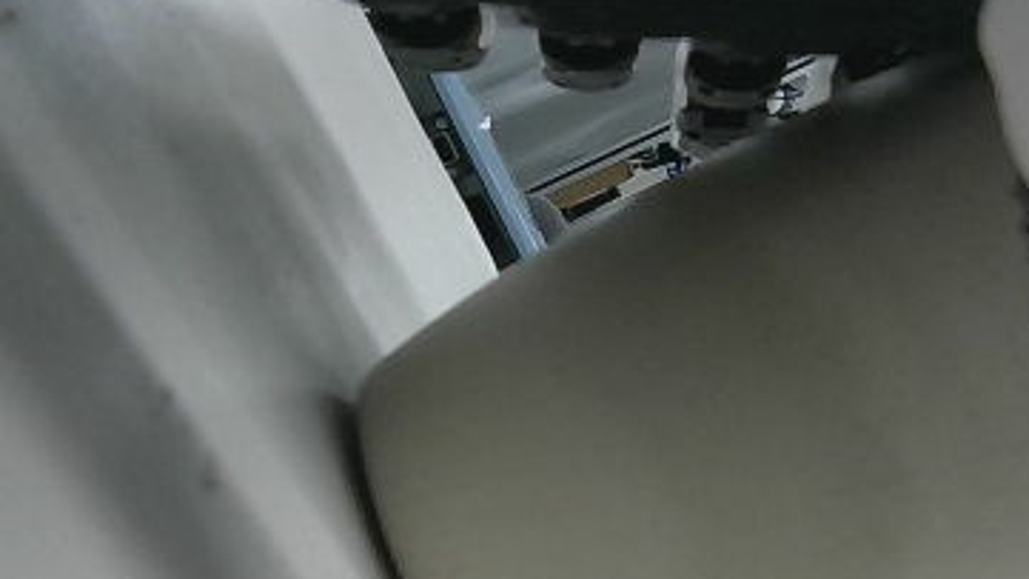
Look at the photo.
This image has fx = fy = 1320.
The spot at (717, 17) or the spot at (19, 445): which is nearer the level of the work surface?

the spot at (19, 445)

